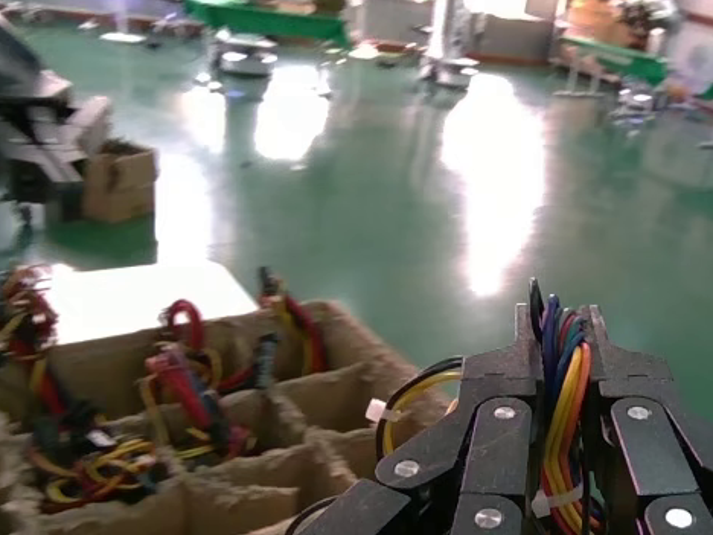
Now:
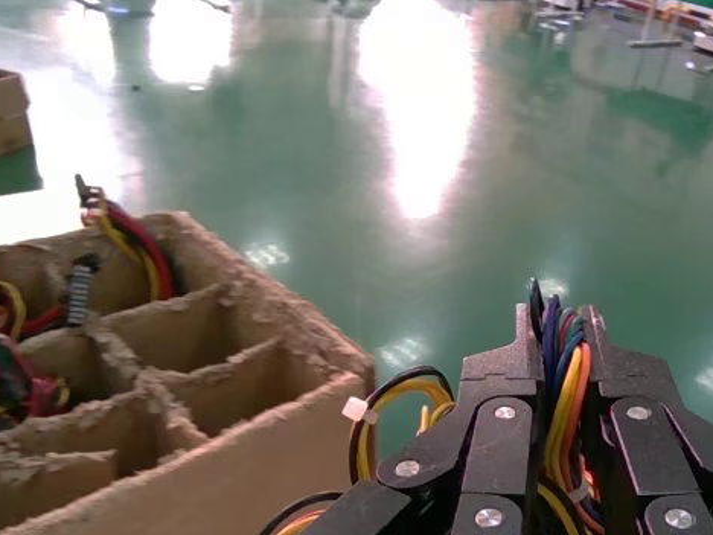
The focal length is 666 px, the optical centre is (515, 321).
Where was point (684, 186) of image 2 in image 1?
out of view
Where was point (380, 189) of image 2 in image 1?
[455, 271]
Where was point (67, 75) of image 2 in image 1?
[188, 150]
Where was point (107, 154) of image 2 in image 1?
[215, 223]
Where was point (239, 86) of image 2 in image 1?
[332, 166]
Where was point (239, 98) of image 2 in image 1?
[332, 177]
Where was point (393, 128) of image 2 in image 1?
[472, 214]
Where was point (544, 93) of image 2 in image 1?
[614, 187]
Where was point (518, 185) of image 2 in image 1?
[586, 274]
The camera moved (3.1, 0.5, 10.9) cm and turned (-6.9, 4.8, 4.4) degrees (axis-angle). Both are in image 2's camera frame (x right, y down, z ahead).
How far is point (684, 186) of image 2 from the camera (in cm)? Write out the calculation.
In image 1: out of view, so can't triangulate
Depth ~ 386.8 cm
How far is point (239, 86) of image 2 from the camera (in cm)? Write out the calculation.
In image 1: (332, 166)
Lens distortion: small
Without the rotation = (332, 166) rotated by (6.9, -4.8, -4.4) degrees = (247, 91)
Shift in x = 247 - 239 = 8 px, too small to triangulate
Depth ~ 383.8 cm
